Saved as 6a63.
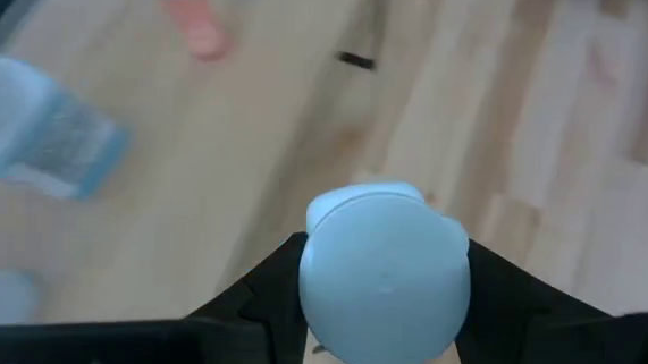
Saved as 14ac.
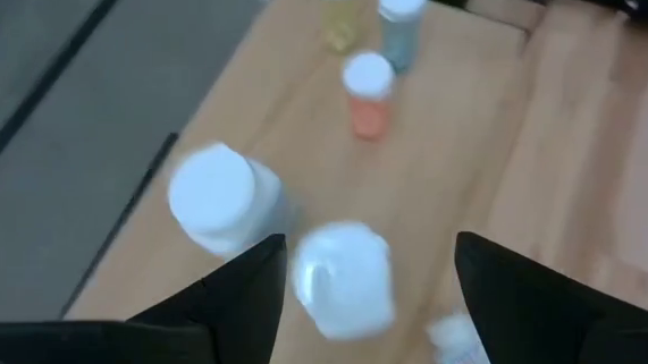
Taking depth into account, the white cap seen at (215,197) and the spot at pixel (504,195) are 0.315 m apart.
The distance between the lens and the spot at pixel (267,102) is 0.263 m.
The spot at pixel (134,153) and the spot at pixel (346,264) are 1.369 m apart.
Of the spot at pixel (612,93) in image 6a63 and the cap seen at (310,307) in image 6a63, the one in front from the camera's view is the cap seen at (310,307) in image 6a63.
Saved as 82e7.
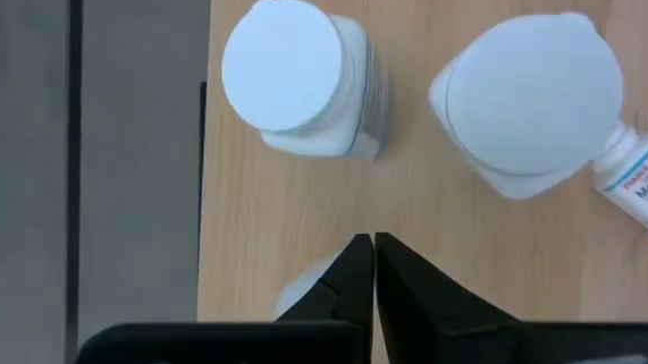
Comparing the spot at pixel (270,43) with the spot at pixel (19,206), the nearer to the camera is the spot at pixel (270,43).
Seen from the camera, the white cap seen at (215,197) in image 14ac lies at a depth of 0.157 m.
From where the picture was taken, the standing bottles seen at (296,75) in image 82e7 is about 0.103 m away.
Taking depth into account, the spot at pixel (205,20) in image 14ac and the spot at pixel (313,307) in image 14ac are 1.571 m apart.
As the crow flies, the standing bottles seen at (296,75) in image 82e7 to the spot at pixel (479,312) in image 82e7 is 0.075 m.
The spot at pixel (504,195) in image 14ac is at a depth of 0.370 m.
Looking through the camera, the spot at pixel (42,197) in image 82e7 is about 1.581 m away.
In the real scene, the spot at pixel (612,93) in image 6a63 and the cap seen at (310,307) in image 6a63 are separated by 0.427 m, point to point.
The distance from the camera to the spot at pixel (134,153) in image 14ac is 1.322 m.
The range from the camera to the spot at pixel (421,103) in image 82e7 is 0.172 m.
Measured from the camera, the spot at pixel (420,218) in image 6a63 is 0.081 m away.
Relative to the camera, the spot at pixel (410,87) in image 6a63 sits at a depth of 0.377 m.
